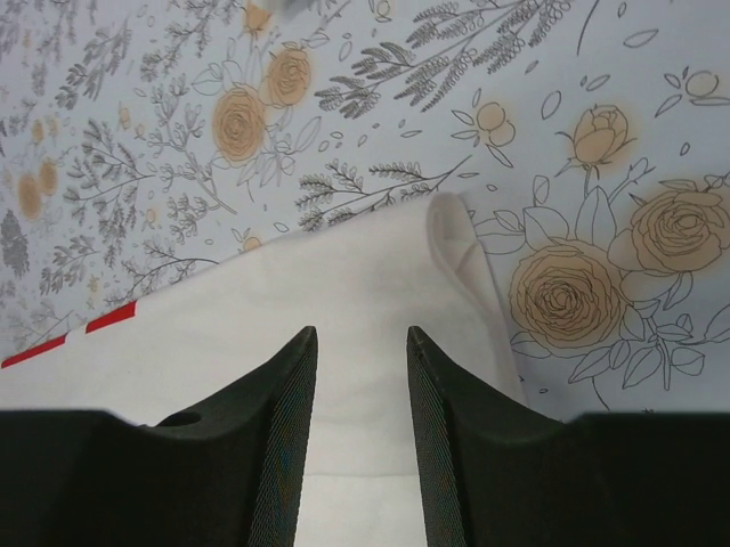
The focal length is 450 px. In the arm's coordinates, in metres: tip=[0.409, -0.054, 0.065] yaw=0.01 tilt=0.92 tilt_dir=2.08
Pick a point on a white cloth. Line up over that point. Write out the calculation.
White cloth: pixel (396, 268)
Where the gripper would land: (420, 316)
Offset right in the picture ≈ -0.009 m
Offset up in the picture ≈ 0.019 m
Picture right, in the arm's axes = (cos(yaw), sin(yaw)) = (cos(0.01), sin(0.01)) = (1.000, 0.010)
Picture up, in the arm's axes = (-sin(yaw), cos(yaw)) = (-0.010, 1.000)
Move = offset right × picture right + offset up × picture up = -0.009 × (1.000, 0.010) + 0.019 × (-0.010, 1.000) = (-0.009, 0.019) m
Goal = tip + move = (0.409, -0.054) + (-0.009, 0.019) = (0.400, -0.035) m
Length of the move = √((-0.009)² + 0.019²) = 0.021 m
Lined up before the move (within 0.02 m)? 0.021 ≥ 0.02, so no
